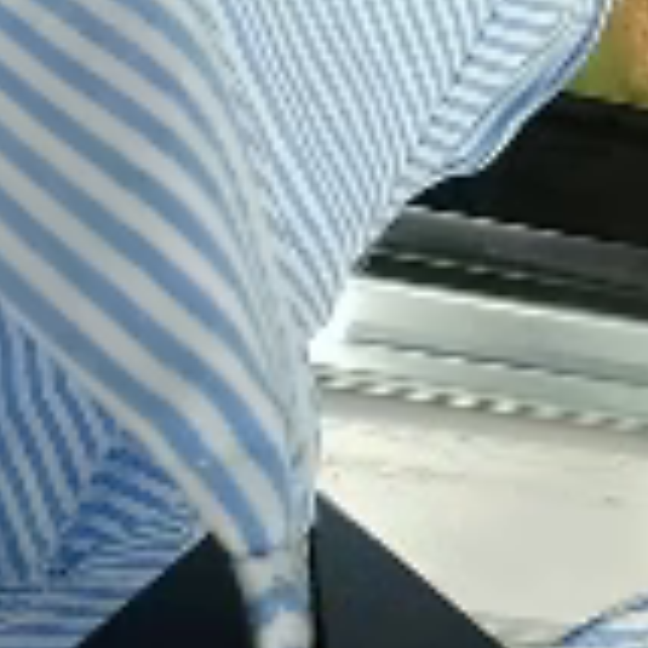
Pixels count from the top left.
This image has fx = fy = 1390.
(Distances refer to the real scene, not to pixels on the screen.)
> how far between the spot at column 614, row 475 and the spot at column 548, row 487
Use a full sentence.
The actual distance between the spot at column 614, row 475 and the spot at column 548, row 487 is close to 22 millimeters.
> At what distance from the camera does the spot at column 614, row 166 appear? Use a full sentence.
Looking through the camera, the spot at column 614, row 166 is about 391 millimeters away.
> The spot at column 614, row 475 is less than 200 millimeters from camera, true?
No.
